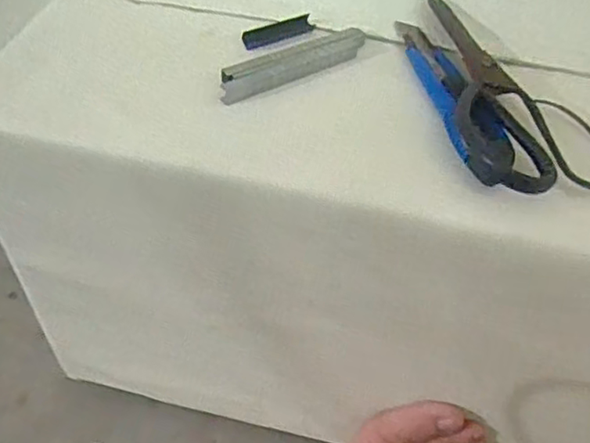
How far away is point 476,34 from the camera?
1.530ft

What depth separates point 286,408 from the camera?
572 mm

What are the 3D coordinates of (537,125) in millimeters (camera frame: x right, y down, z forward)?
(153, -60, 390)

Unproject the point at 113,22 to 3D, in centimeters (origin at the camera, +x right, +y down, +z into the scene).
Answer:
(-13.5, -14.8, 46.0)

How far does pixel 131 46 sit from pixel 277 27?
0.107 meters

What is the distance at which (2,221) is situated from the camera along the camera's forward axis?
45.5 centimetres

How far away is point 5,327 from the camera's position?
70.3 cm

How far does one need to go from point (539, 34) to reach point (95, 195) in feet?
1.206

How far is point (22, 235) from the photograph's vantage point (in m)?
0.467

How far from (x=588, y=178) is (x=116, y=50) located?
0.326 meters

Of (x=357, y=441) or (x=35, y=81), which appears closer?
(x=35, y=81)

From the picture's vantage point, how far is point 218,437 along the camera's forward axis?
637 millimetres

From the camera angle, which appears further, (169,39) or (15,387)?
(15,387)

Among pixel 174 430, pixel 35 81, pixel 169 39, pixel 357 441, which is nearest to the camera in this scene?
pixel 35 81

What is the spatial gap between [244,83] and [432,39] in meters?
0.149

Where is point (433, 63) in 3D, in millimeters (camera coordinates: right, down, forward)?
(97, -111, 434)

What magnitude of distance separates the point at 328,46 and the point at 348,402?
292 millimetres

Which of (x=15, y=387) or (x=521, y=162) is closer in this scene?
(x=521, y=162)

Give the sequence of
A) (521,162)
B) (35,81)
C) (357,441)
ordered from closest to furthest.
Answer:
(521,162)
(35,81)
(357,441)

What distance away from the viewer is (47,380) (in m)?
0.660

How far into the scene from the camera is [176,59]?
1.471 feet

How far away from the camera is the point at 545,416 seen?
19.22 inches

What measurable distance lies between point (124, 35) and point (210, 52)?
6.4cm
